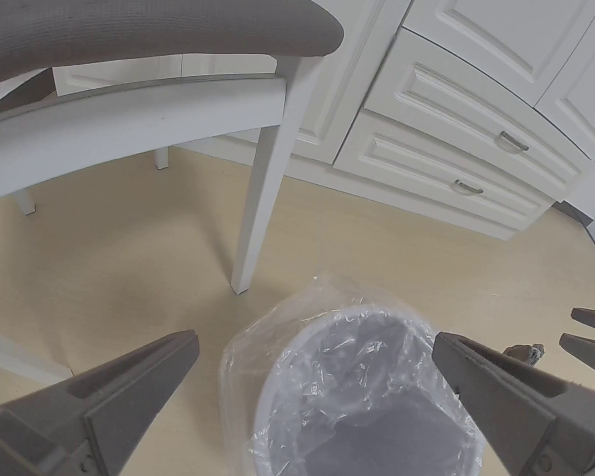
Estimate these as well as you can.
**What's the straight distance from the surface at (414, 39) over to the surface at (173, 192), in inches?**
Approximately 23.6 inches.

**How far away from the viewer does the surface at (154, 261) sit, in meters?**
Maybe 0.456 meters.

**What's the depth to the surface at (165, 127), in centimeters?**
13.9 centimeters, roughly.

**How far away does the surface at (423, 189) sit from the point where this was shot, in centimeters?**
Looks like 67.3 centimeters.

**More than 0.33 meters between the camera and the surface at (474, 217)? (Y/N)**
Y

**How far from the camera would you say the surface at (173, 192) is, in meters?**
Estimated at 0.559 meters.

